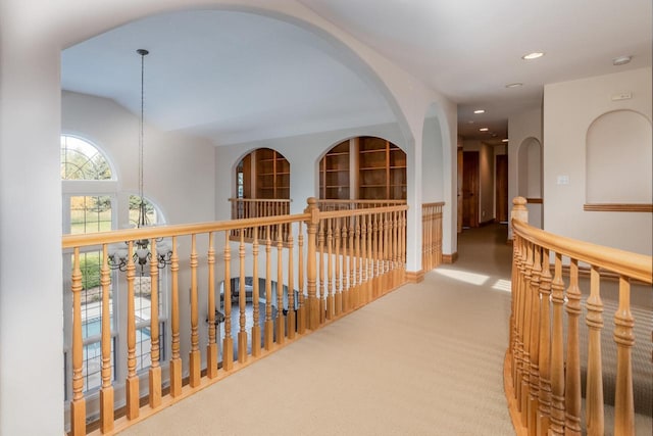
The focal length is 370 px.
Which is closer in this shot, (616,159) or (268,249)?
(268,249)

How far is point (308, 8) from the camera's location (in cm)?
262

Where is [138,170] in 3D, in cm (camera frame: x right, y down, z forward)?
(-365, -93, 721)

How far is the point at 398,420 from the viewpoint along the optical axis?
1.72m

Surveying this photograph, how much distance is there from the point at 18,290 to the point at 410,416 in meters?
1.68

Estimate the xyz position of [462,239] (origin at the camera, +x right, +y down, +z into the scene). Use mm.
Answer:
(2867, 451, 7832)

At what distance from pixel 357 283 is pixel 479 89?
307 cm

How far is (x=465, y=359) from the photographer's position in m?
2.30

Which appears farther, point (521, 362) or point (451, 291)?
point (451, 291)

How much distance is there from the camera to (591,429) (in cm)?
106

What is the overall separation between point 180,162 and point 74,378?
7142 millimetres

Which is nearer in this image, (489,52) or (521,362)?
(521,362)

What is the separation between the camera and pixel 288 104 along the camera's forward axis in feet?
20.0

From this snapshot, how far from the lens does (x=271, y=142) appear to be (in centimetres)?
805

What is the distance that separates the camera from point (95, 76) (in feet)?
17.5

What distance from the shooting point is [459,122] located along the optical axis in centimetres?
699

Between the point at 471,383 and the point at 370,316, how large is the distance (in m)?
1.17

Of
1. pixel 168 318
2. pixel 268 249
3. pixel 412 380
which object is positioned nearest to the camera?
pixel 412 380

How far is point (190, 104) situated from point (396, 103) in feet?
13.3

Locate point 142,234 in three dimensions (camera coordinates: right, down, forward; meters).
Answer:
(-0.85, 0.08, 1.72)

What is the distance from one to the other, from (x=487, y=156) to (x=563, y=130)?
5.98 m

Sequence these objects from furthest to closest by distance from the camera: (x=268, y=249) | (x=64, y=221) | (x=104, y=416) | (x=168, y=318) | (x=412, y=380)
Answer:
(x=168, y=318) → (x=64, y=221) → (x=268, y=249) → (x=412, y=380) → (x=104, y=416)

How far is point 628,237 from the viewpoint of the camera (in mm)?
4176
